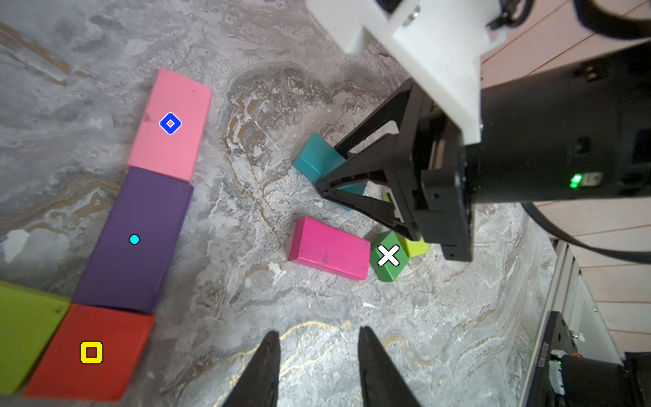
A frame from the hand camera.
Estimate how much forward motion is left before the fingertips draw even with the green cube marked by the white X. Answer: 87mm ahead.
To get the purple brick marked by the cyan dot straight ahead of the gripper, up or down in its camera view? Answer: It's up.
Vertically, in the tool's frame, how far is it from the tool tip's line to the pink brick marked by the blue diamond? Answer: 71mm up relative to the gripper axis.
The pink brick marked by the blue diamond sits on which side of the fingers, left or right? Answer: Left, judging by the image.
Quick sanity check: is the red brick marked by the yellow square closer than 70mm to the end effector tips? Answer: no
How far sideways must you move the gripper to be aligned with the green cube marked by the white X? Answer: Just about 56mm right.
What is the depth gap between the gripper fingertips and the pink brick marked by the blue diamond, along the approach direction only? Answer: Roughly 69mm ahead of the tips.
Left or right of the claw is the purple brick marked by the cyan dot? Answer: It's left for the purple brick marked by the cyan dot.
